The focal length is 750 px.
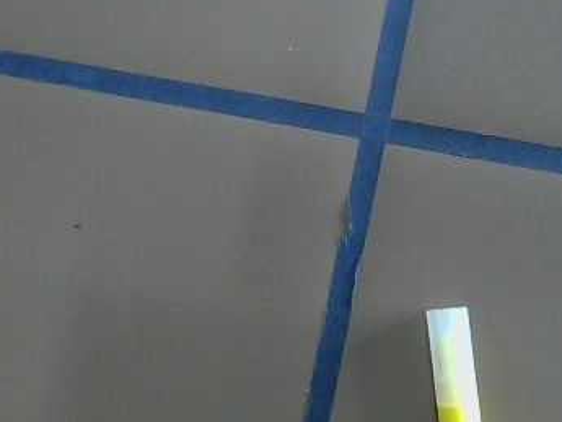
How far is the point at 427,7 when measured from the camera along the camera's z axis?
0.297 meters

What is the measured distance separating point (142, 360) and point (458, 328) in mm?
125

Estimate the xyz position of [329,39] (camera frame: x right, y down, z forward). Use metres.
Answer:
(0.020, -0.068, 0.301)

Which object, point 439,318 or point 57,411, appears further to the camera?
point 57,411

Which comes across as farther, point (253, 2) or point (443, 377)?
point (253, 2)

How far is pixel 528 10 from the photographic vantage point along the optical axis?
0.958 ft

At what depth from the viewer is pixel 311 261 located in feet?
0.968

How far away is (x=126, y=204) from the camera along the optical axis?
307mm

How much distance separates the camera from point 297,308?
294mm

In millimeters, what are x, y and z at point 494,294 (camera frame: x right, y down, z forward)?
(82, 32, 285)

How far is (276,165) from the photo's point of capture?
30.0 cm

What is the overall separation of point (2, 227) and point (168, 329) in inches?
3.16

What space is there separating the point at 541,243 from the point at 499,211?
20 millimetres

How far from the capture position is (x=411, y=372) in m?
0.287

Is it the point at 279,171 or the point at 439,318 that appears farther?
the point at 279,171

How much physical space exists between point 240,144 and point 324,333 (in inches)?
3.23

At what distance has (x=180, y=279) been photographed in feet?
0.989

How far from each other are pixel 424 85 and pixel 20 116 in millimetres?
164

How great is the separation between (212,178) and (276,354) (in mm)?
74

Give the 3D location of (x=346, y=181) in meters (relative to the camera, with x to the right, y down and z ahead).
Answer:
(0.026, -0.012, 0.296)

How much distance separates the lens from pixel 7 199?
0.314 metres
